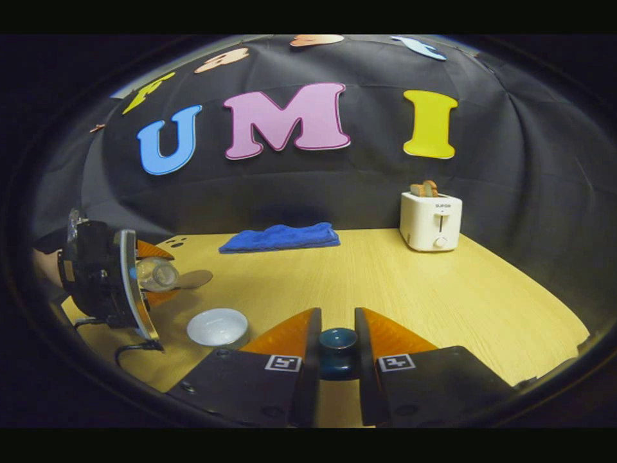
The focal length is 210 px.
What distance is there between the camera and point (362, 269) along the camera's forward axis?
1.442ft

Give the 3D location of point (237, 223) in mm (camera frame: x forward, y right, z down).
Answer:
(741, -269, -35)

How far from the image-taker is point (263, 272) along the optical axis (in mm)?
478

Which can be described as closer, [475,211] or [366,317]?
[366,317]

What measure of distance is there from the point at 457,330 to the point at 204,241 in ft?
2.728

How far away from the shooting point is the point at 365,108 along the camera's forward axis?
1.624ft

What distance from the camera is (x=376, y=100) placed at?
475 millimetres

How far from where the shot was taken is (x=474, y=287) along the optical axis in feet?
0.927

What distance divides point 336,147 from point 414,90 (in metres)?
0.342

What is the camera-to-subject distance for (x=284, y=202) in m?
0.675

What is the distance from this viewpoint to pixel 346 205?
25.76 inches

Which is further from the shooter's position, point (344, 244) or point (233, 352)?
point (344, 244)

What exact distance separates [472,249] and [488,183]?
1.013 ft

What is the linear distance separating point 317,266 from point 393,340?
0.397 metres

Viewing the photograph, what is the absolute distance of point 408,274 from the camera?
38.1 cm

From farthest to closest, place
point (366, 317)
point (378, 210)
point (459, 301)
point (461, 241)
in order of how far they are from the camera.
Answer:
1. point (378, 210)
2. point (461, 241)
3. point (459, 301)
4. point (366, 317)

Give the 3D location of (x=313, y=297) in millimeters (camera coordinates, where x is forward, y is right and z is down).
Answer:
(357, 8, 136)

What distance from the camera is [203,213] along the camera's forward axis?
73.5 centimetres

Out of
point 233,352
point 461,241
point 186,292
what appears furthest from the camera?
point 461,241

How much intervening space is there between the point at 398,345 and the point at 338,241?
524 millimetres

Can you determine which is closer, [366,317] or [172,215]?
[366,317]

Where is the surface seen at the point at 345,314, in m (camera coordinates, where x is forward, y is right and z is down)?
(0.297, 0.055, 0.150)

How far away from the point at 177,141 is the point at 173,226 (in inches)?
16.54
